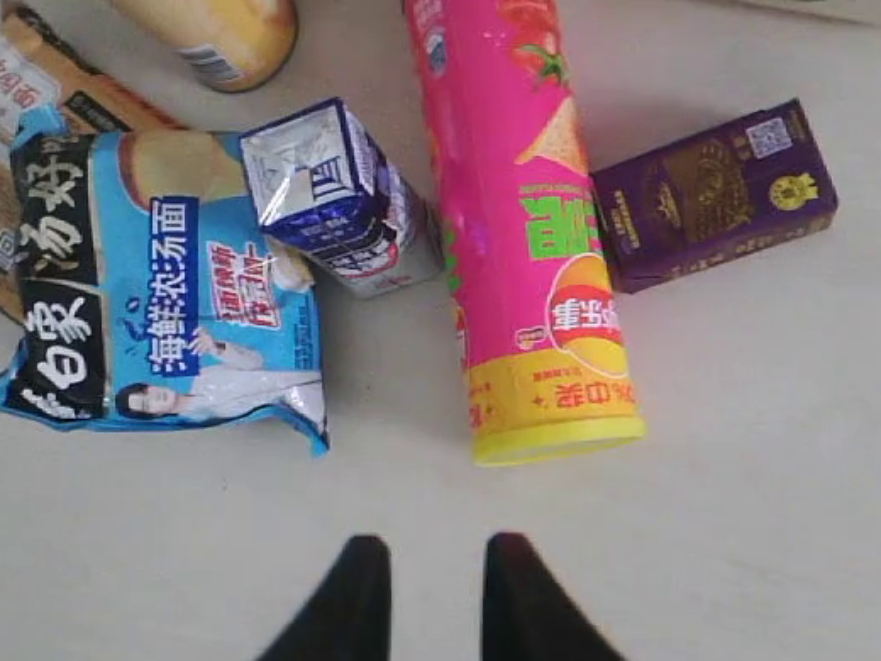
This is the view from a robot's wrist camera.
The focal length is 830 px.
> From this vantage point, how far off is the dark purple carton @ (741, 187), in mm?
335 mm
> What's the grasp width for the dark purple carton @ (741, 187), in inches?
2.1 in
